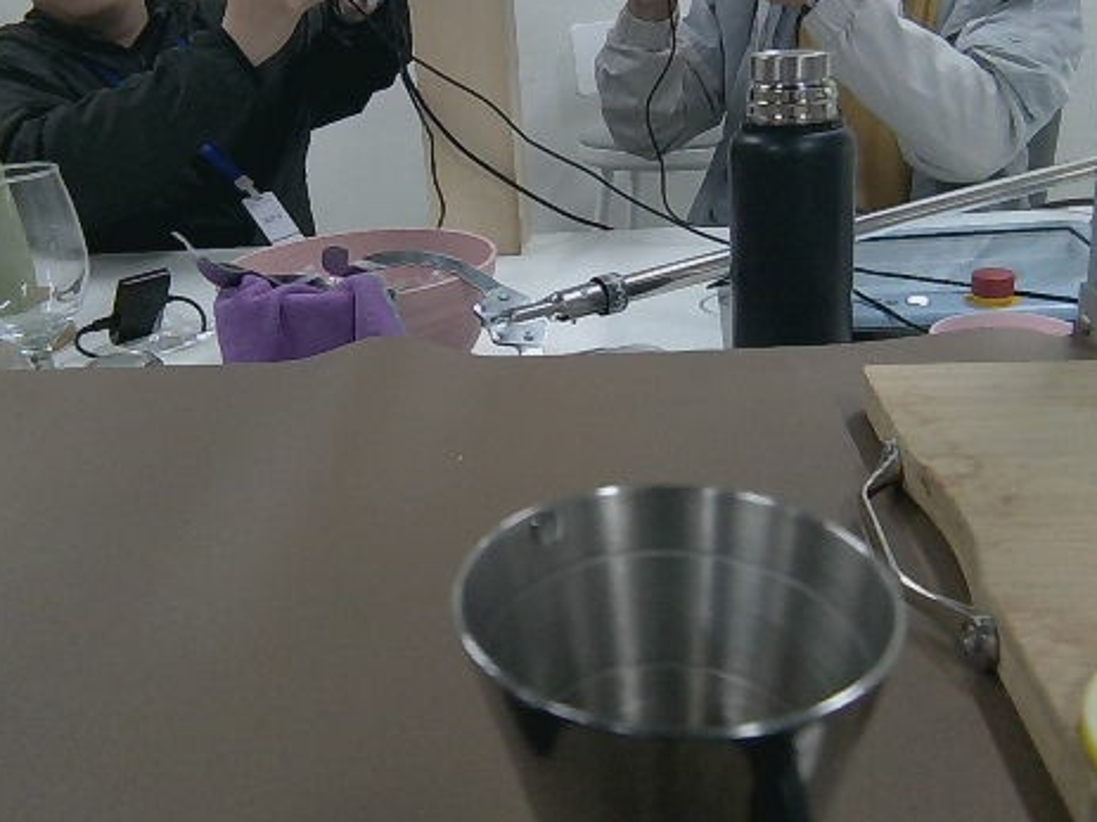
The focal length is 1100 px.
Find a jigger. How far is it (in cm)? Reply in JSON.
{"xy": [683, 647], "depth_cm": 13.9}
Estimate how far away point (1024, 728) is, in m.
0.259
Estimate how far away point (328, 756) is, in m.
0.270
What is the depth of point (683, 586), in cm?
13.9
